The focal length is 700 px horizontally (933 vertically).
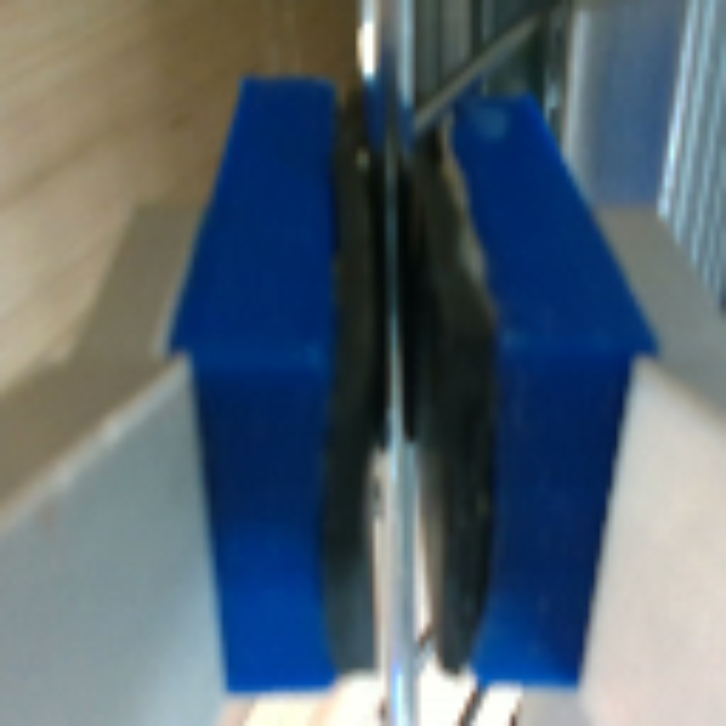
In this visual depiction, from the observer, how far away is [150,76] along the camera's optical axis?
0.155 metres

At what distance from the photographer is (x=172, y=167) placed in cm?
16.5

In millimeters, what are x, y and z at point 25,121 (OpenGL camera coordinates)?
(-65, 34, -135)

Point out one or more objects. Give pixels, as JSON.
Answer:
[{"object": "handle", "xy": [399, 683]}]

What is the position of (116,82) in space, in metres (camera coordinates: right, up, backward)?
(-0.052, 0.044, -0.148)

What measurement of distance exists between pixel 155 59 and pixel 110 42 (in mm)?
12

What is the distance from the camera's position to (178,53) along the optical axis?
16.1cm

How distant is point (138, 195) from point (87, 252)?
1.6 cm

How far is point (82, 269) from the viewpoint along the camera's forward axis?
150 millimetres

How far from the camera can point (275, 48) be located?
186 millimetres

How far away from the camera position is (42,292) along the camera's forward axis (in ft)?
0.475

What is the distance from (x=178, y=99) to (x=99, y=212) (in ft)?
0.093

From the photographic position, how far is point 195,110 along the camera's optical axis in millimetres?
168

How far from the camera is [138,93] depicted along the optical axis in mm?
154

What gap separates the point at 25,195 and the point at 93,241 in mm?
16
